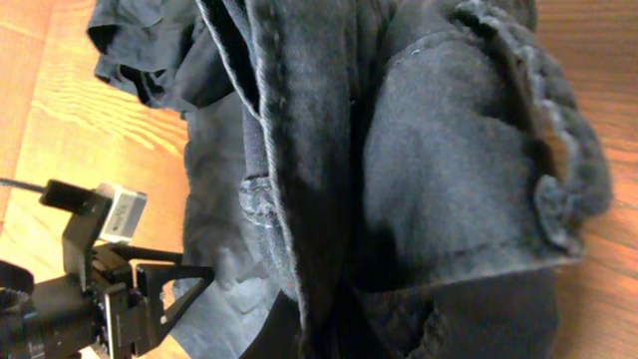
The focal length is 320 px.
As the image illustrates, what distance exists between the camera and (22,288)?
21.9cm

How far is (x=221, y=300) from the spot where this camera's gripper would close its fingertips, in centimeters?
24.8

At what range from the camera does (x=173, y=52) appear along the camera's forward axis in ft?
1.163

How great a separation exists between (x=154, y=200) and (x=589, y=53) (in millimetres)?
438

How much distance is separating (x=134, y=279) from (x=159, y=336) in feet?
0.167

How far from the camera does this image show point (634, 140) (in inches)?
7.13

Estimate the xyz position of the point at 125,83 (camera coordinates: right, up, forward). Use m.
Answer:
(-0.256, 0.127, 0.431)

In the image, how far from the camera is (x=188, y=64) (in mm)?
322

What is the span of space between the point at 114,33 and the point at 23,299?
1.038ft

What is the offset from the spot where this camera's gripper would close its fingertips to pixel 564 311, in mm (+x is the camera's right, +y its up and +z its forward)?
(147, -44, 95)

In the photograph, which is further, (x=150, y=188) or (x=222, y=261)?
(x=150, y=188)

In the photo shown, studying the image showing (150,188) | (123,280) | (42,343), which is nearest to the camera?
(42,343)

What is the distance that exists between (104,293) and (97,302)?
0.017 metres

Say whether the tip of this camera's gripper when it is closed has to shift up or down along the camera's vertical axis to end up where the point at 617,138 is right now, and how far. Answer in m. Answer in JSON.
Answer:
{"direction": "up", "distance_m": 0.058}

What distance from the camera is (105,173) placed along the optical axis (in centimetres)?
47.2

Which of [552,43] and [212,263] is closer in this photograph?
[552,43]

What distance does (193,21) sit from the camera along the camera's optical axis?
1.137 feet

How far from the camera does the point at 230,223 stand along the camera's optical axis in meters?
0.305

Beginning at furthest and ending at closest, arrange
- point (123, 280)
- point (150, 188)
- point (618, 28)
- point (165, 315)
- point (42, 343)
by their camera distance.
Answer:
point (150, 188)
point (165, 315)
point (123, 280)
point (42, 343)
point (618, 28)

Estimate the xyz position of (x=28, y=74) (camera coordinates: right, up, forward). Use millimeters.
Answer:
(-581, 210, 647)

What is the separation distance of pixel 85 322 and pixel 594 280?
1.089 feet

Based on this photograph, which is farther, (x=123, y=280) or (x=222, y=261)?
(x=222, y=261)

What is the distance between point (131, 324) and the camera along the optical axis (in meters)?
0.236

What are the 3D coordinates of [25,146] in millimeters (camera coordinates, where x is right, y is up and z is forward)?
(-584, 64, 643)

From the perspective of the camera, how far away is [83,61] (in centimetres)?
54.7

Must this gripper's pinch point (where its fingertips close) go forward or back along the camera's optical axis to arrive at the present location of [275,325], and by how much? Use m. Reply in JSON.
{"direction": "back", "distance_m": 0.030}

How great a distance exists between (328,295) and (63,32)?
0.769m
